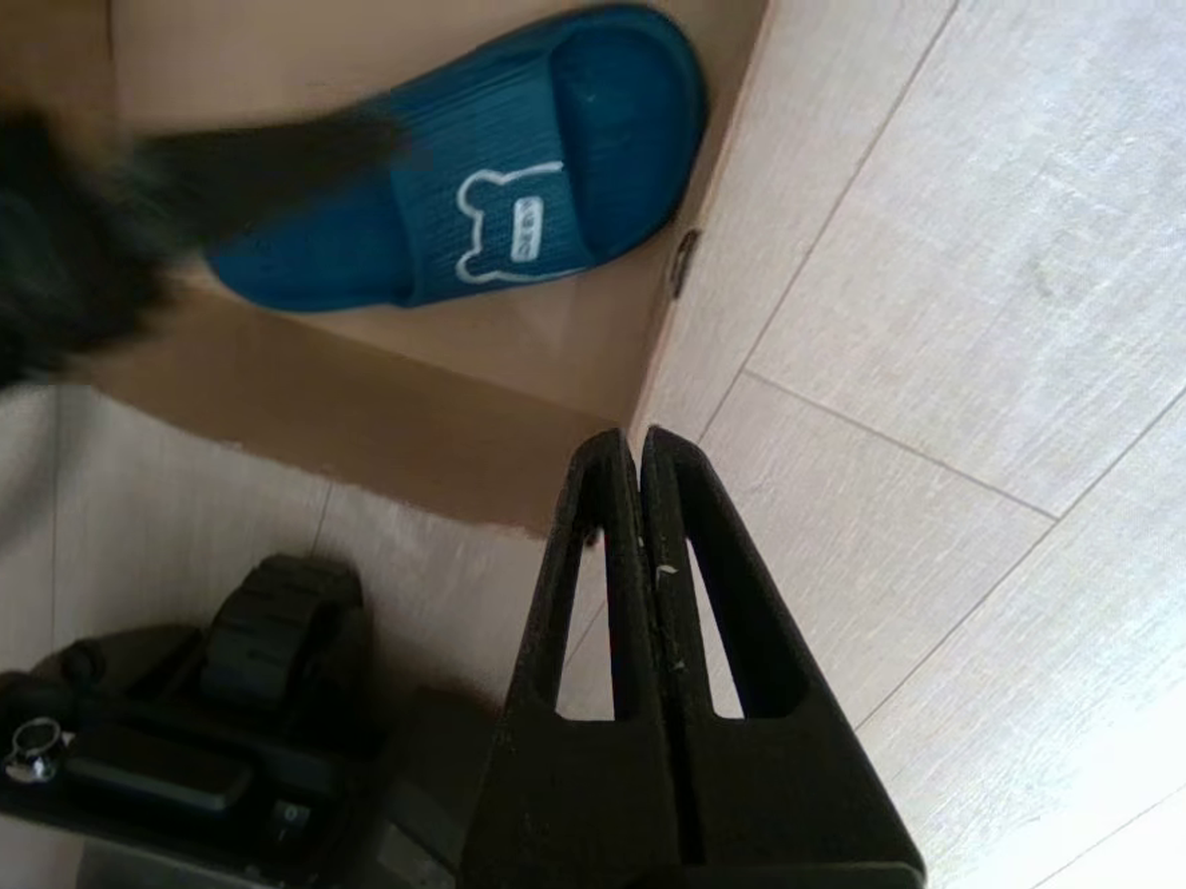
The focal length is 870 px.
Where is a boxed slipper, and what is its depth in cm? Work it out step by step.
Location: (494, 187)
Endpoints: (415, 78), (510, 287)
Apparent size = √((510 - 415)² + (287 - 78)²) = 230 px
True size ≈ 10.0 cm
Depth = focal length · true size / apparent size = 870 · 10.0 / 230 = 37.8 cm
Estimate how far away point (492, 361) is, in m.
0.495
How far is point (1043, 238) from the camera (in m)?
0.404
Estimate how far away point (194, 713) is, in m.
0.488
